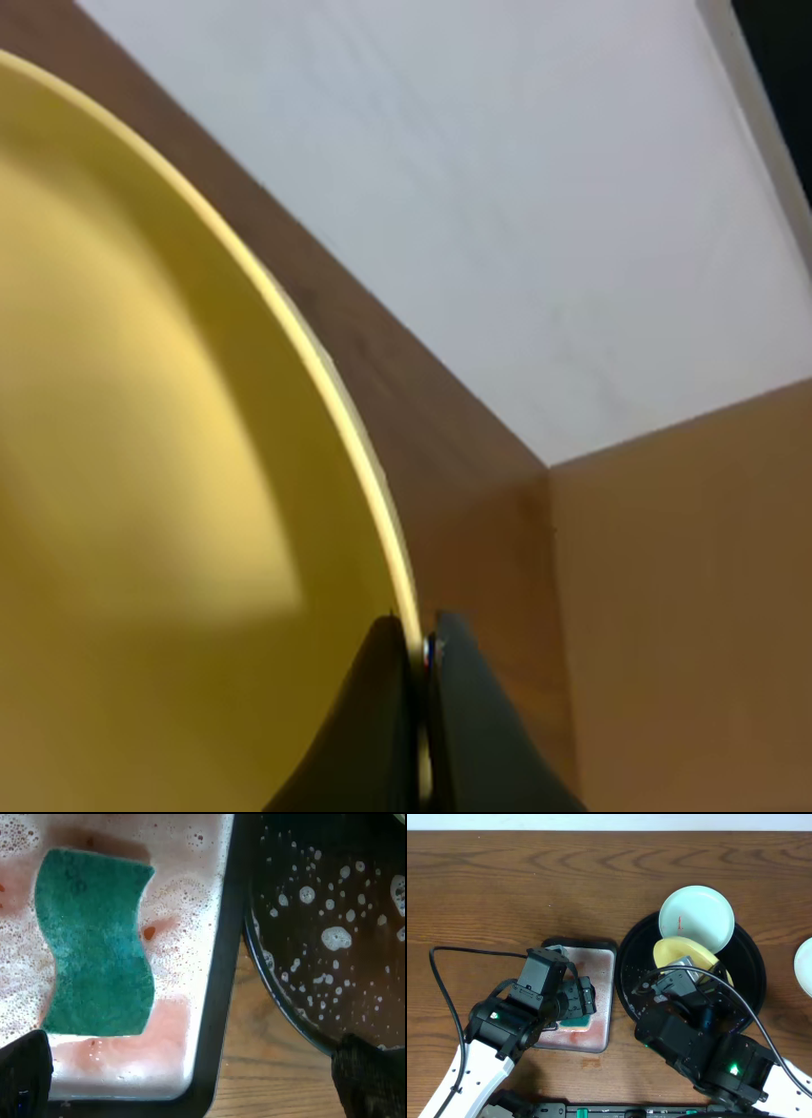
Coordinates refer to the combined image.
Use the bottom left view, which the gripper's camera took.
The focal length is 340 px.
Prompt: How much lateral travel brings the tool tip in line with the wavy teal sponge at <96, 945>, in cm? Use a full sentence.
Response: Measured left/right from the fingertips, the wavy teal sponge at <96, 945> sits 6.1 cm left.

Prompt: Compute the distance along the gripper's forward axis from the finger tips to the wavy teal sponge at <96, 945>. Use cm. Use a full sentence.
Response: Only counting the approach direction, the wavy teal sponge at <96, 945> is forward of the fingertip plane by 11.9 cm.

